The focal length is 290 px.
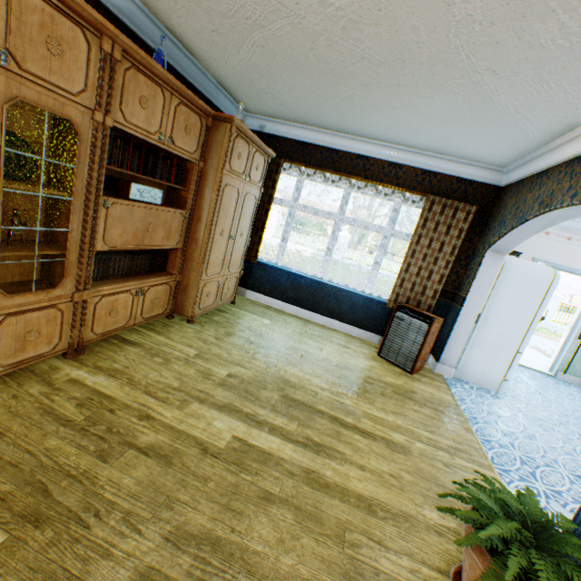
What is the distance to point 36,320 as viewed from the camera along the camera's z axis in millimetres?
2209

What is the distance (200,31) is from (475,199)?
13.9ft

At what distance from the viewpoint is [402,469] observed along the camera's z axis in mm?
2383

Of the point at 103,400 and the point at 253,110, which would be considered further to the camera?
the point at 253,110

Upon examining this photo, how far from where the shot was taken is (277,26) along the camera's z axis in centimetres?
251

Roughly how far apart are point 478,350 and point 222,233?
14.0ft

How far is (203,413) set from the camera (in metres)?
2.37

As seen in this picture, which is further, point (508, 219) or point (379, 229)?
point (379, 229)

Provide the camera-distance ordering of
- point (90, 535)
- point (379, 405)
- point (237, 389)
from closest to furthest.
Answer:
point (90, 535)
point (237, 389)
point (379, 405)

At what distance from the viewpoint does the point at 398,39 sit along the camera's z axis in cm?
225

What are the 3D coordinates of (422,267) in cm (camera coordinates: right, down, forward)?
(215, -38, 473)

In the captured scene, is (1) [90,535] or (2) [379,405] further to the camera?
(2) [379,405]

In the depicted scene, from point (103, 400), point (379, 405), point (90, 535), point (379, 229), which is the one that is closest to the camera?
point (90, 535)

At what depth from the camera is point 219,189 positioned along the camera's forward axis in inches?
138

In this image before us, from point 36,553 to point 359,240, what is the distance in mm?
76156

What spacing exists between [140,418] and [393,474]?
200cm

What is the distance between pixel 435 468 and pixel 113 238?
11.4 feet

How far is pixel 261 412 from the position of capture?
102 inches

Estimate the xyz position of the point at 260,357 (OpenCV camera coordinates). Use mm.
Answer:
(-361, 817, 3557)

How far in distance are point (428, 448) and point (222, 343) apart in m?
2.46

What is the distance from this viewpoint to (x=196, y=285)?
3781 millimetres

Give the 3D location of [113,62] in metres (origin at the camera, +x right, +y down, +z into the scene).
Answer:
(-1.29, -1.67, 2.12)

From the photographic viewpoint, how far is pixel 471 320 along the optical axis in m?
4.43
